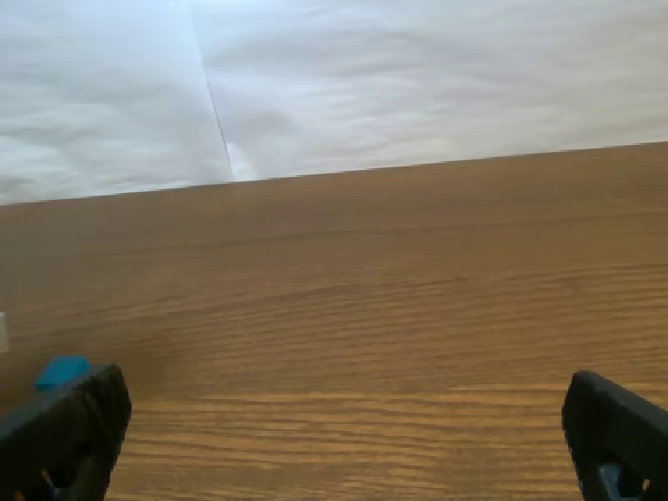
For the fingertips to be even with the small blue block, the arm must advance 7.1 inches.
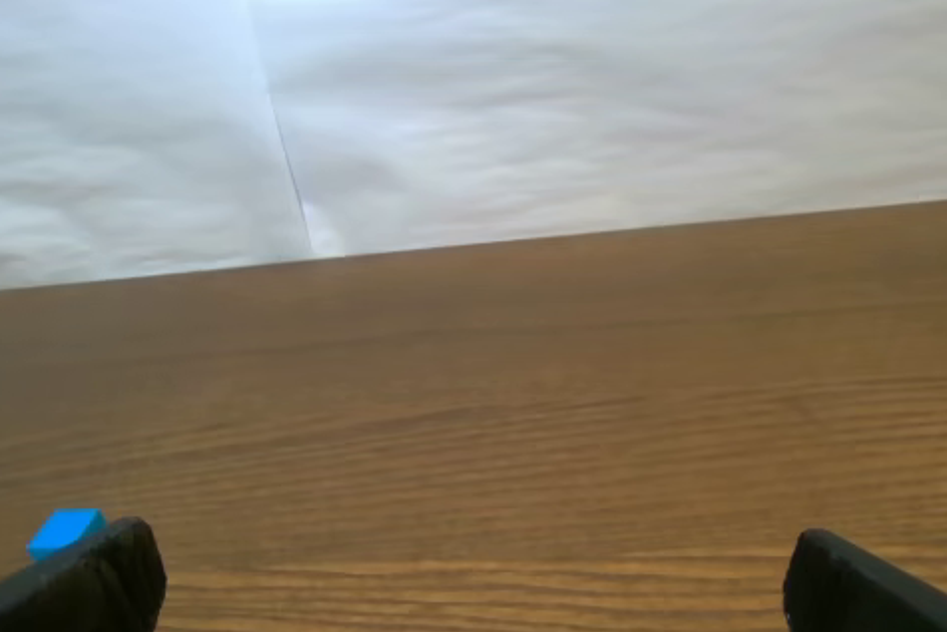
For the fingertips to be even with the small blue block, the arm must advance 7.2 inches.
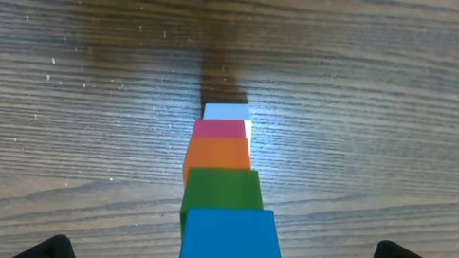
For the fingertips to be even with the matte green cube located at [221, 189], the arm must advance 0.7 inches.
